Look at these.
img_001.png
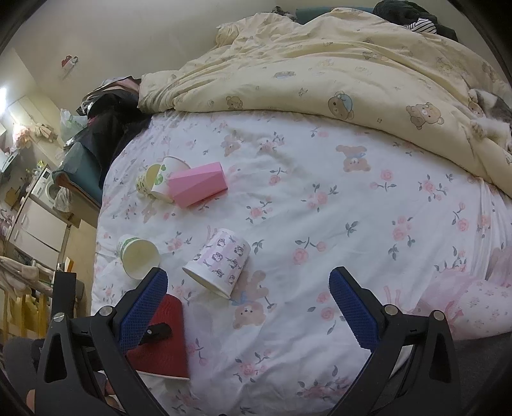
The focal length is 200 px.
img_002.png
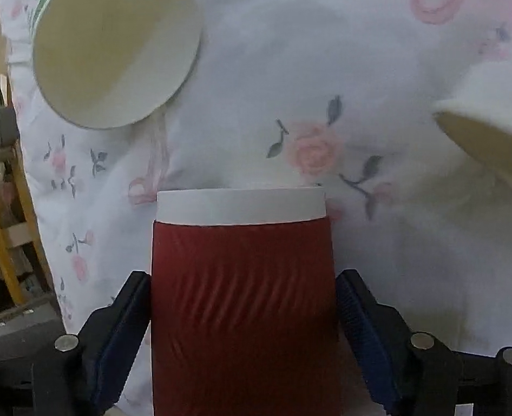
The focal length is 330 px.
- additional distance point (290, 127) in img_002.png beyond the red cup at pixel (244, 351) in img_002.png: 1.4 inches
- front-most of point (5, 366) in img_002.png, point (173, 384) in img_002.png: point (5, 366) in img_002.png
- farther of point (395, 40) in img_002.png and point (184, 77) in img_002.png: point (184, 77) in img_002.png
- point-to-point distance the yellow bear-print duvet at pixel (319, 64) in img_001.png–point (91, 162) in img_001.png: 31.8 inches
